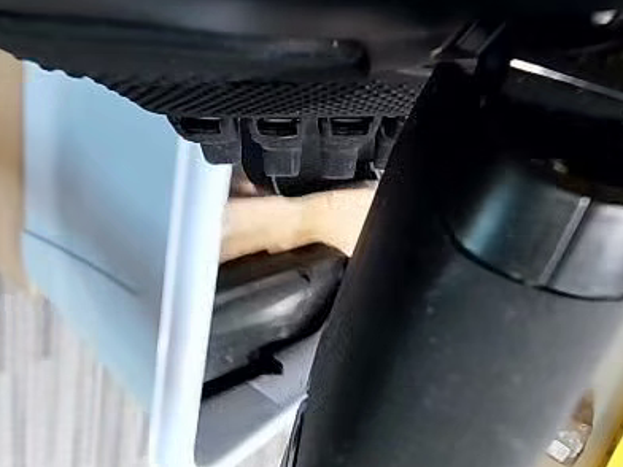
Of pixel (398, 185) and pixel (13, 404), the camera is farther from pixel (13, 404).
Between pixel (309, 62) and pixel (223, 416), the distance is 0.43 metres.
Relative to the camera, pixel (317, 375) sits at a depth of 0.08 metres.
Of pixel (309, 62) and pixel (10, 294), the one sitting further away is pixel (10, 294).
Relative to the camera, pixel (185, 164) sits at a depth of 0.28 metres.
